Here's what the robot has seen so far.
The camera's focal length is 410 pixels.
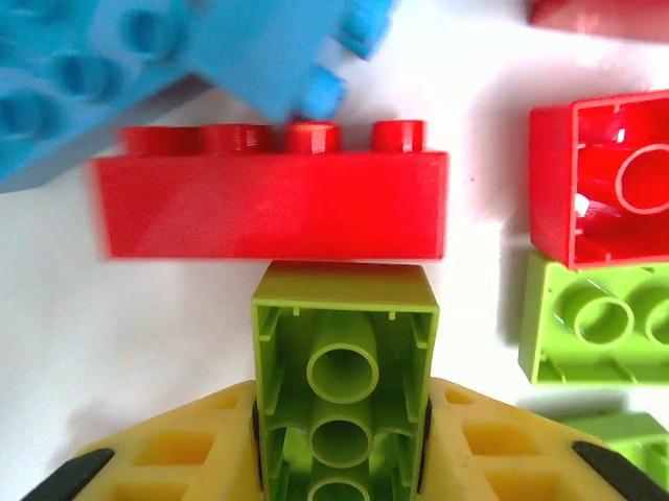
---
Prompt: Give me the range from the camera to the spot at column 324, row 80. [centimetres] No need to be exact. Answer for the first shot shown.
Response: Somewhere near 7 cm.

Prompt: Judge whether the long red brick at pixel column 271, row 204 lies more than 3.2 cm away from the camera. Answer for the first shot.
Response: yep

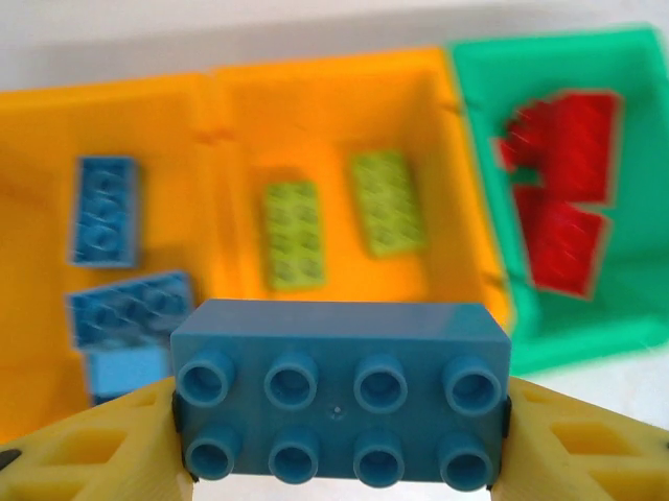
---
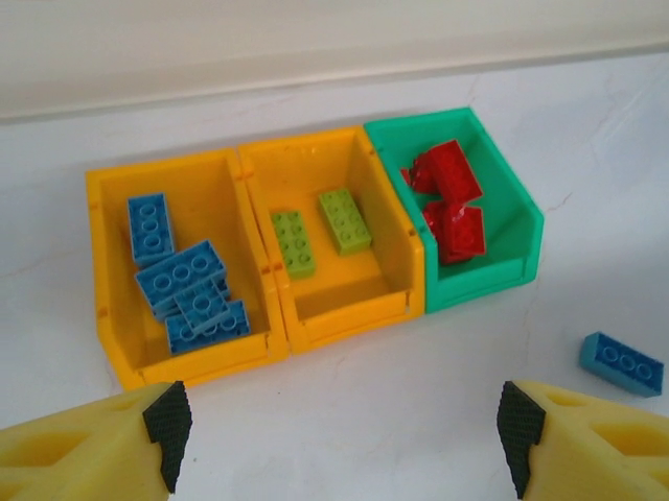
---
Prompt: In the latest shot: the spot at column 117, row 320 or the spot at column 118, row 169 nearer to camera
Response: It's the spot at column 117, row 320.

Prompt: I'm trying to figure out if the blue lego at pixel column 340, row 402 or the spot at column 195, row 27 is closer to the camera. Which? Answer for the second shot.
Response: The blue lego at pixel column 340, row 402, I think.

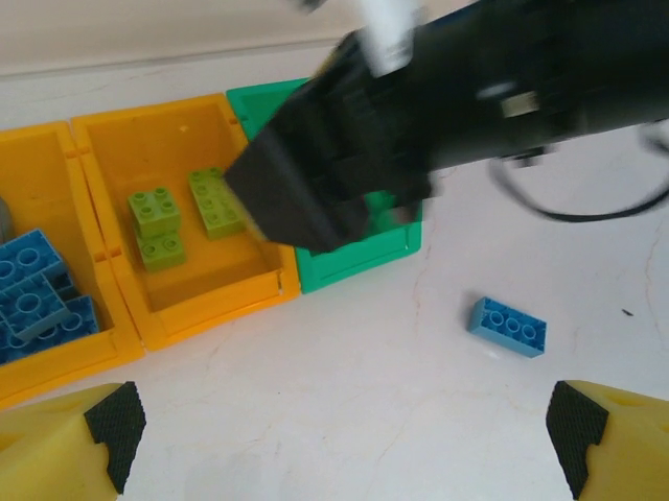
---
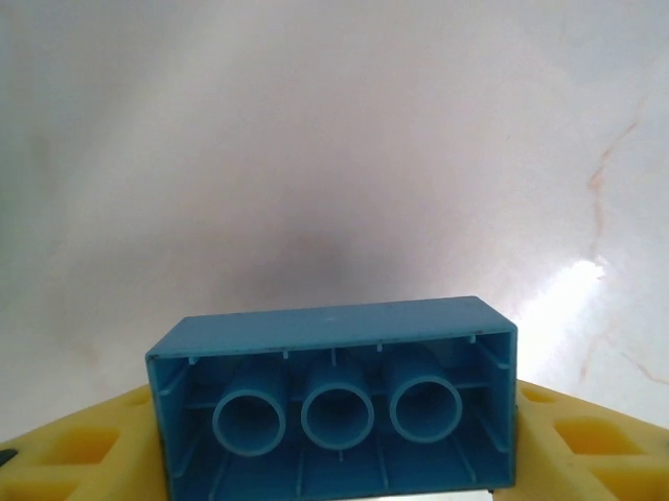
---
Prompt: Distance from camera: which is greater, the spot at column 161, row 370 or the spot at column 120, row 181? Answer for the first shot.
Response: I think the spot at column 161, row 370.

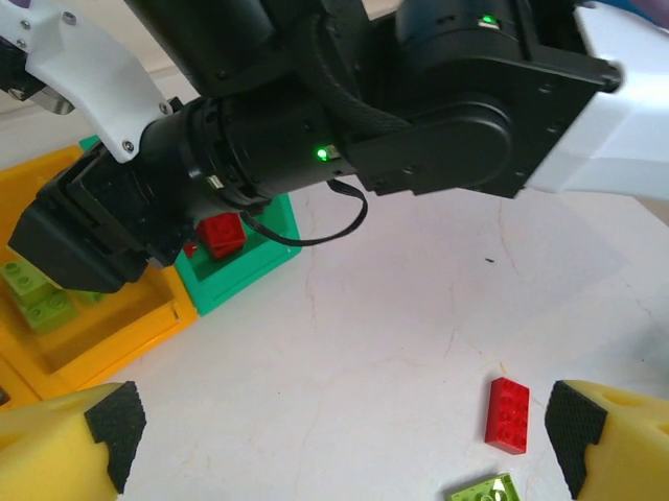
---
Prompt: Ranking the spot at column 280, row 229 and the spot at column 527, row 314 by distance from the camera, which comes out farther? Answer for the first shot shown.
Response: The spot at column 527, row 314 is more distant.

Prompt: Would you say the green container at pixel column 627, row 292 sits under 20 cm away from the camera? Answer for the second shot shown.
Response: nope

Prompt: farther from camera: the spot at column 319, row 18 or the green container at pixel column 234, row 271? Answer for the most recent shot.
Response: Farther: the green container at pixel column 234, row 271

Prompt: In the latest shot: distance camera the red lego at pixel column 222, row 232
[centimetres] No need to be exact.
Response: About 39 cm from the camera.

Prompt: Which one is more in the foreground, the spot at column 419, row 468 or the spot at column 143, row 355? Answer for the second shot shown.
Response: The nearer one is the spot at column 419, row 468.

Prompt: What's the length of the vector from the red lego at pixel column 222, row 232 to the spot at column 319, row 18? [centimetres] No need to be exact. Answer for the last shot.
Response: Roughly 28 cm in a straight line.

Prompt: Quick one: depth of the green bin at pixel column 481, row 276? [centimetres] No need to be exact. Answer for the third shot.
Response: Around 37 cm.

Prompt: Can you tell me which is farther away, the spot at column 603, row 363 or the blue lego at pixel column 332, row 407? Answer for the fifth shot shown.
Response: I'd go with the spot at column 603, row 363.

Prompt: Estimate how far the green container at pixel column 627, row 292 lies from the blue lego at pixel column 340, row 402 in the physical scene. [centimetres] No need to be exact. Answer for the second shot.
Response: 25 cm or so.

